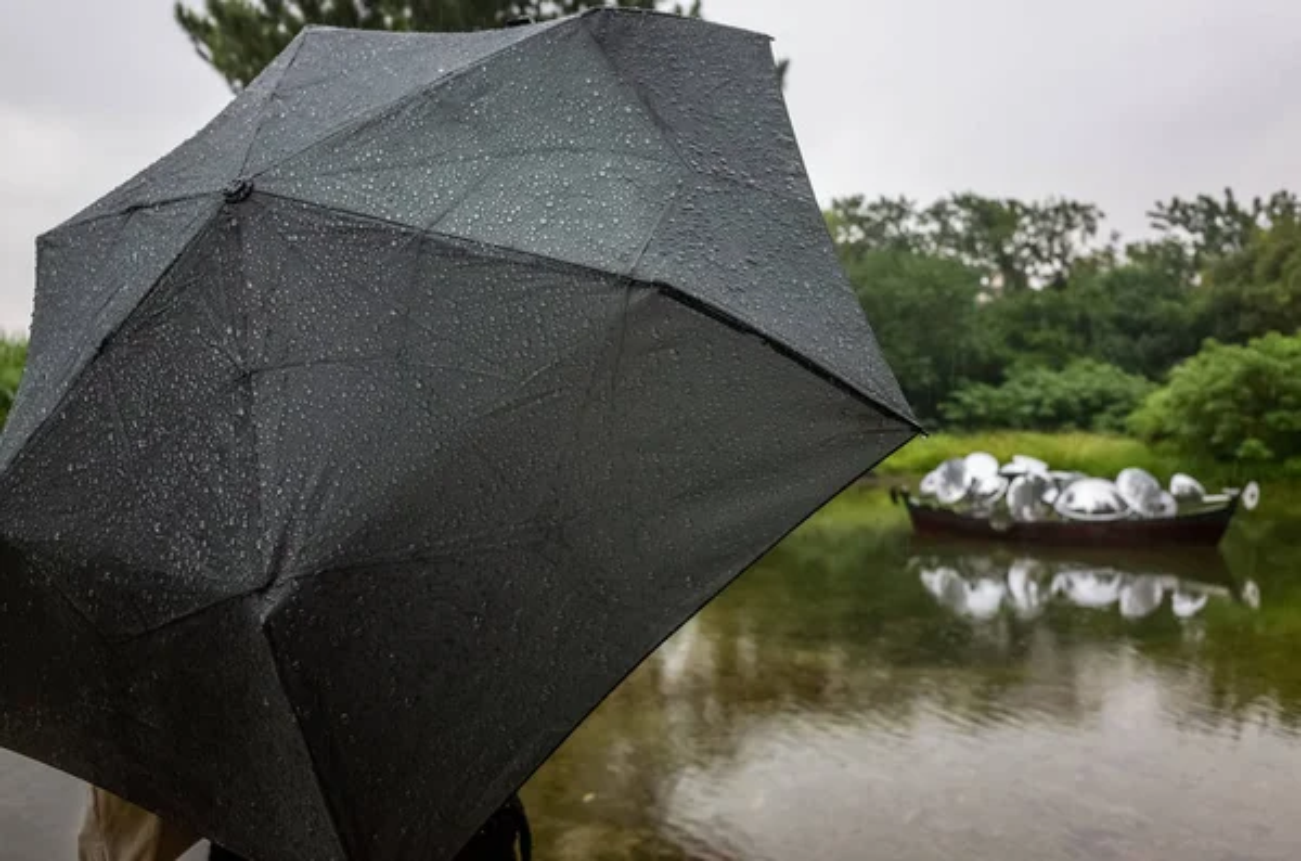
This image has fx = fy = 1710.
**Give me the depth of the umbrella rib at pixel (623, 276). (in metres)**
about 1.167 m

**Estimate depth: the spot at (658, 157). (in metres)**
about 1.199 m

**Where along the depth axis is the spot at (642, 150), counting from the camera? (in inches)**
about 47.2 in

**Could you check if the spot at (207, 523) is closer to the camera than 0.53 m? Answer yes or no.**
no

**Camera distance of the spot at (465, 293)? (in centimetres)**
about 116.3 cm

